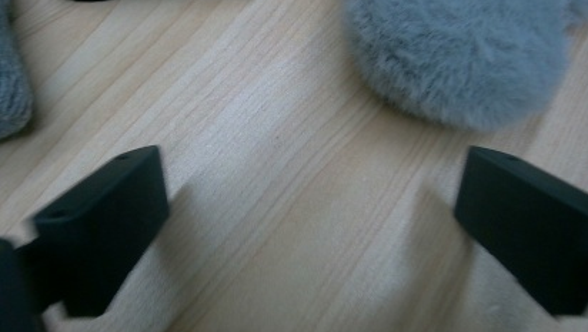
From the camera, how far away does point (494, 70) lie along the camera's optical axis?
0.312ft

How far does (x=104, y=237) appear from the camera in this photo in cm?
6.0

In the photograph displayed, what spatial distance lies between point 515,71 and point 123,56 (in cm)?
13.8

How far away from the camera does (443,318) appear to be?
0.287ft

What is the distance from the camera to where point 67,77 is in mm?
115

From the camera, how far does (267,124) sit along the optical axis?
0.109 meters

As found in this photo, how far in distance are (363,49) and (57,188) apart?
0.110 metres

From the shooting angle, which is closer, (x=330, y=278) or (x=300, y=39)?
(x=330, y=278)

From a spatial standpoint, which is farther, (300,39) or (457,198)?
(300,39)

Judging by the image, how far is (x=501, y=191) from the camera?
73 mm

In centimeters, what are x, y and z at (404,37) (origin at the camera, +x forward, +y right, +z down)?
(9.5, 3.4, -3.9)

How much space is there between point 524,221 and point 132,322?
0.102 metres

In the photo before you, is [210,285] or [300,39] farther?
[300,39]

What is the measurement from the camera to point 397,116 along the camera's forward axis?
0.112 metres

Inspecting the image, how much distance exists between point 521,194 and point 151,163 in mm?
87

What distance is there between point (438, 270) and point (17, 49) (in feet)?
0.564

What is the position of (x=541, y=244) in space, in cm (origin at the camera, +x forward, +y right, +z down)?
(6.4, 5.1, 1.6)

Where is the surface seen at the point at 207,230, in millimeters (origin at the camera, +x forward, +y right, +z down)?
(95, -27, 20)

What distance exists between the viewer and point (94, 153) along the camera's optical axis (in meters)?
0.104

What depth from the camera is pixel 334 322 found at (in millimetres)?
87

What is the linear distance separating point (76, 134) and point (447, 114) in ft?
0.413
